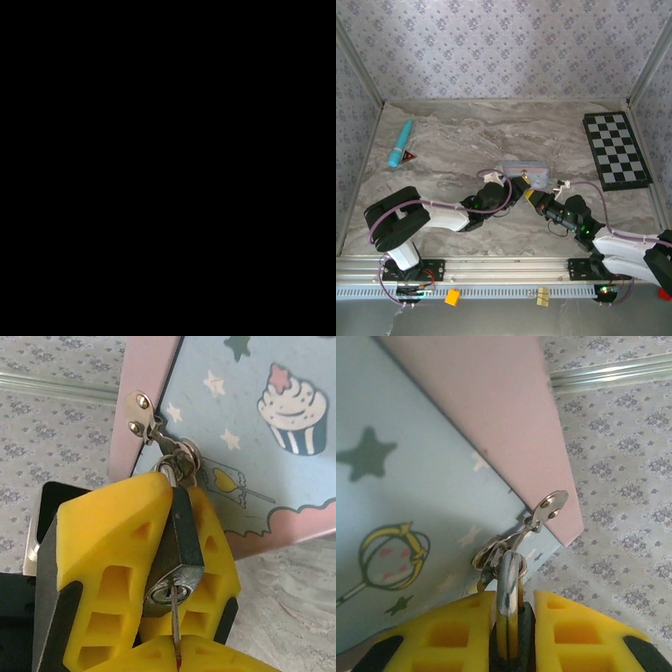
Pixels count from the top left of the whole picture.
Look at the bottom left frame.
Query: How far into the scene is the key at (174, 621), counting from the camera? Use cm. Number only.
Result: 8.6
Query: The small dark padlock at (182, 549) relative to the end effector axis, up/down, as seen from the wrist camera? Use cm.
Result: up by 3.3
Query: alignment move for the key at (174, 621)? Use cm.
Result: left by 0.1; up by 1.3
